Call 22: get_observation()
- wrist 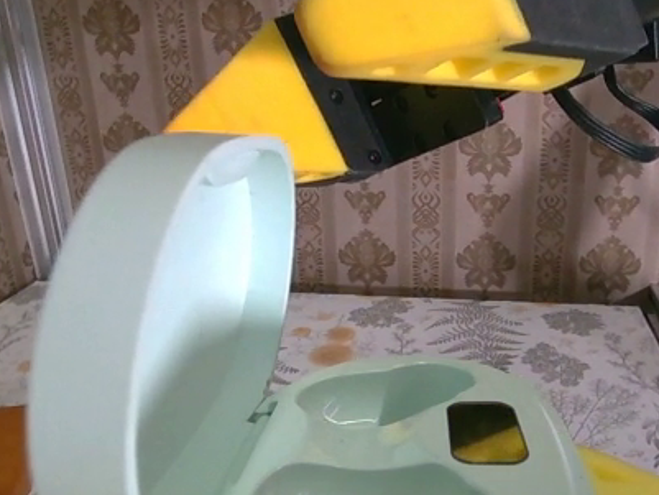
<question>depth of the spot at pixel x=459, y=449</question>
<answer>About 6.8 centimeters.</answer>
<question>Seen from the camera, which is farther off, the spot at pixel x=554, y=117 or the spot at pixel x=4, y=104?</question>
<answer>I'd go with the spot at pixel x=4, y=104.</answer>
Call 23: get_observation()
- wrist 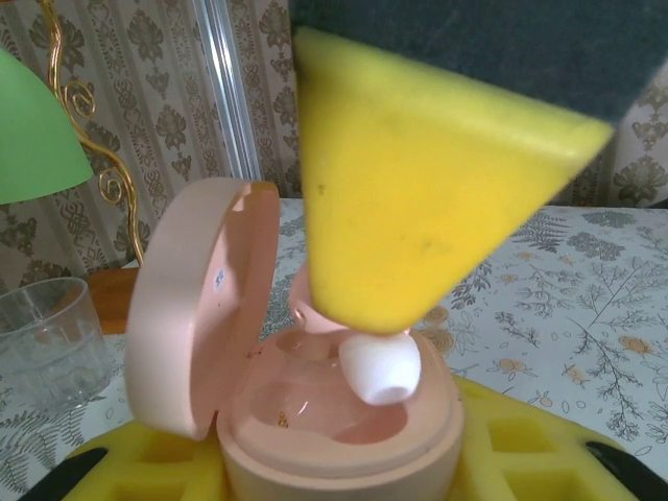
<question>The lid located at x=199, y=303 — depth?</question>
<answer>The lid located at x=199, y=303 sits about 4.7 centimeters away.</answer>
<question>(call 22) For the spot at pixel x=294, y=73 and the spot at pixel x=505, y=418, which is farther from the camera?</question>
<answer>The spot at pixel x=294, y=73 is the farther one.</answer>
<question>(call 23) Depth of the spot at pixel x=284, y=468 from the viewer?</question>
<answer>Approximately 5.1 centimeters.</answer>
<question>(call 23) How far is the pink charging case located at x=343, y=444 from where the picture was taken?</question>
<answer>I'd say 5.3 centimeters.</answer>
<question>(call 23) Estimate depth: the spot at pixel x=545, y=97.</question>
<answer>4.0 centimeters or so.</answer>
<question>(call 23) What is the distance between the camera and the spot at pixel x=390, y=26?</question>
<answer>The spot at pixel x=390, y=26 sits about 4.0 centimeters away.</answer>
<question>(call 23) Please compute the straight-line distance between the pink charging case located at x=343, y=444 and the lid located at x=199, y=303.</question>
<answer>About 2.6 centimeters, straight-line.</answer>
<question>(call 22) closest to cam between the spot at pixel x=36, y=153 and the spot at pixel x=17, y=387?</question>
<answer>Going with the spot at pixel x=17, y=387.</answer>
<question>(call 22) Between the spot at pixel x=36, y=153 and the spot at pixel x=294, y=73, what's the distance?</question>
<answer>About 67.1 centimeters, straight-line.</answer>
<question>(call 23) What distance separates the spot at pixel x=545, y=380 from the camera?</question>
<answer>Close to 30.7 centimeters.</answer>
